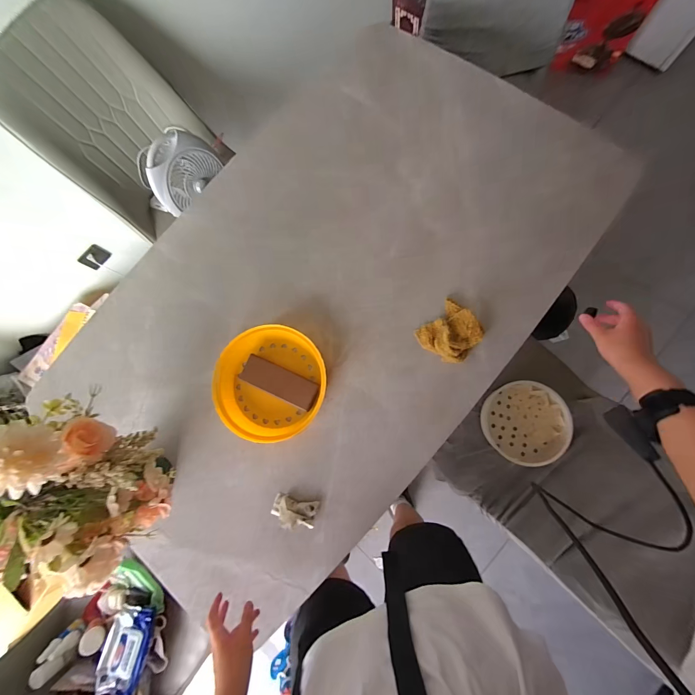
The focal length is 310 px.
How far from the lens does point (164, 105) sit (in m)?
0.91

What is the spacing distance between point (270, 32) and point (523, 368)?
1.63 meters

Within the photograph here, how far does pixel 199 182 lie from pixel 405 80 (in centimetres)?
61.9

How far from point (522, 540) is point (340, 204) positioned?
0.85 metres

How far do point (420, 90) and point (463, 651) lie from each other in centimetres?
106.1

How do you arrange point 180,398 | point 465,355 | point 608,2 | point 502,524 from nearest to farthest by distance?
point 465,355 → point 180,398 → point 502,524 → point 608,2

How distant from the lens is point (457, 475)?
0.82 m

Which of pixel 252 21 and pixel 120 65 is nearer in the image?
pixel 120 65

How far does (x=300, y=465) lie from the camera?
614 millimetres

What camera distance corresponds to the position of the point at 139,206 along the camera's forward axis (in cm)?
100.9

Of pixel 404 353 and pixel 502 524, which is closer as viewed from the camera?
pixel 404 353

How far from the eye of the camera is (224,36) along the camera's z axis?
4.012ft

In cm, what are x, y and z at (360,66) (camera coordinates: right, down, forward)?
(3.3, -69.8, 76.7)

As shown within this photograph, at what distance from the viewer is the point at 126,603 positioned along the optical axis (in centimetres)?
78.8

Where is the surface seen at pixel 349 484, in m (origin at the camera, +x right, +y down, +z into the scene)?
(0.003, 0.261, 0.585)

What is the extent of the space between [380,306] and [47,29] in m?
1.01

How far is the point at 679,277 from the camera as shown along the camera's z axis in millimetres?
1236

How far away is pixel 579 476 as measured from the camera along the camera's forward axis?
0.71 m

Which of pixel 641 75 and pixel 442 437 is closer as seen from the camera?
pixel 442 437

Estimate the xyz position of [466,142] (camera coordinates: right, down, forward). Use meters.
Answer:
(0.255, -0.441, 0.663)

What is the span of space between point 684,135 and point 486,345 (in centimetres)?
135.1

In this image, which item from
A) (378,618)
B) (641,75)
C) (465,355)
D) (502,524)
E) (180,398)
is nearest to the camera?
(378,618)

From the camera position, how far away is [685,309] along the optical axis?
1.23 metres
